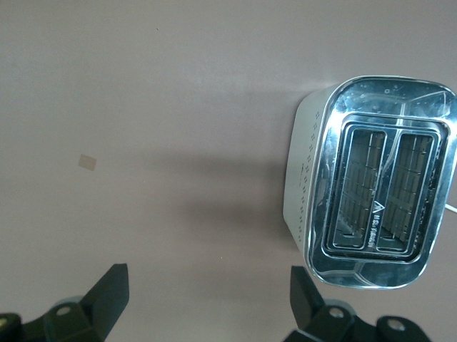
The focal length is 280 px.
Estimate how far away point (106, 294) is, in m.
0.122
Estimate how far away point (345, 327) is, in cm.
9.6
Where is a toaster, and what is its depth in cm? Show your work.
Pixel: (372, 158)
Edges: (355, 286), (382, 76)
Size in pixels = √((382 - 355)² + (286 - 76)²) = 212 px
True size ≈ 24.3 cm
Distance = focal length × true size / size in pixels = 280 × 24.3 / 212 = 32.1 cm
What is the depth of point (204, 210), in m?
0.508
